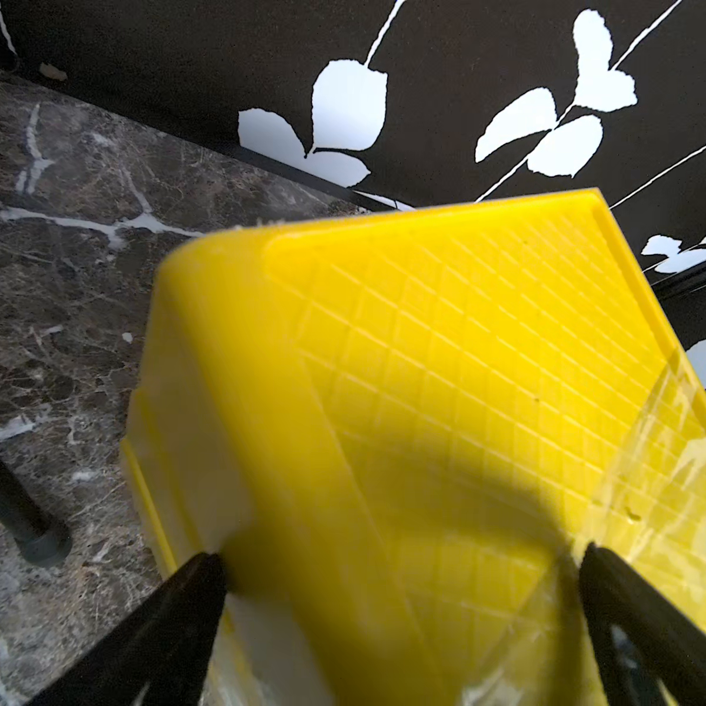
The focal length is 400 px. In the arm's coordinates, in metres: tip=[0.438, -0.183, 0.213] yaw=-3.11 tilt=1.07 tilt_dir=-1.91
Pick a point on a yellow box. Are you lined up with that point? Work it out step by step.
Yellow box: pixel (418, 403)
Going straight down, the gripper lands at: (395, 566)
Gap right in the image ~ -0.007 m (measured parallel to the ground, though from here the point appears right of the landing spot)
Gap up in the image ~ 0.031 m
Image right, in the arm's axes = (cos(yaw), sin(yaw)) = (cos(-3.11), sin(-3.11)) = (-1.000, -0.032)
Image up, in the arm's axes = (-sin(yaw), cos(yaw)) = (0.032, -1.000)
Move = gap right * image right + gap up * image up = -0.007 * (-1.000, -0.032) + 0.031 * (0.032, -1.000) = (0.008, -0.031) m
Target = tip + move = (0.438, -0.183) + (0.008, -0.031) = (0.446, -0.214) m
Distance to move = sqrt(0.008**2 + (-0.031)**2) = 0.032 m
Lined up (within 0.02 m)? 0.032 >= 0.02, so no
